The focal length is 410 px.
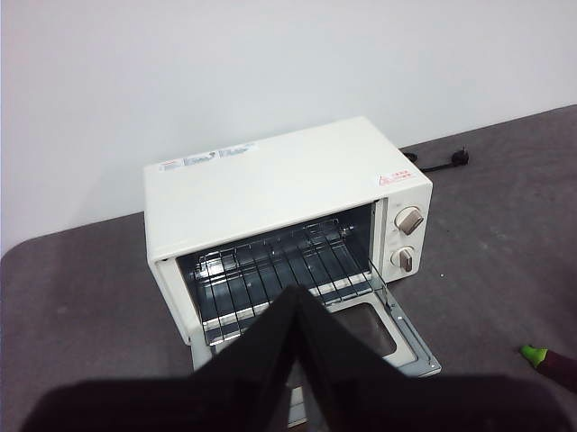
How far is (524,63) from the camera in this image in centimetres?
92.7

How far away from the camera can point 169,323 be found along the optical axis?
2.096ft

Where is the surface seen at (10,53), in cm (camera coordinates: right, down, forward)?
(-44.0, -25.3, 63.0)

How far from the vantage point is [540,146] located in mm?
919

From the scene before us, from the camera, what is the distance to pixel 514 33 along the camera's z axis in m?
0.872

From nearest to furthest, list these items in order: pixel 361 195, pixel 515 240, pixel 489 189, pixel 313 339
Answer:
pixel 313 339, pixel 361 195, pixel 515 240, pixel 489 189

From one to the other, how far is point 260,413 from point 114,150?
2.594ft

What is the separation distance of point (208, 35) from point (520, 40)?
2.177 ft

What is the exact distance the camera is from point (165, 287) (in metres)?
0.490

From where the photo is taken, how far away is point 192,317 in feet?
1.813

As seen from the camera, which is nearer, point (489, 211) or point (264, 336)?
point (264, 336)

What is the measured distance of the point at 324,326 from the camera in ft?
0.326

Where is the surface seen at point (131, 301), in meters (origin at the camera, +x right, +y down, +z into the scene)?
(-0.271, 0.141, 0.679)

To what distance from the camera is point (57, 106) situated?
2.288 ft

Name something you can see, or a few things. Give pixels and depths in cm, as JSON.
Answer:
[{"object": "oven", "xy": [280, 193], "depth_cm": 52.6}]

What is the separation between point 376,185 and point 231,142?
40.7cm

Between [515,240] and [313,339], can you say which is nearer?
[313,339]

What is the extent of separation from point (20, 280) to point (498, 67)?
106.0 centimetres
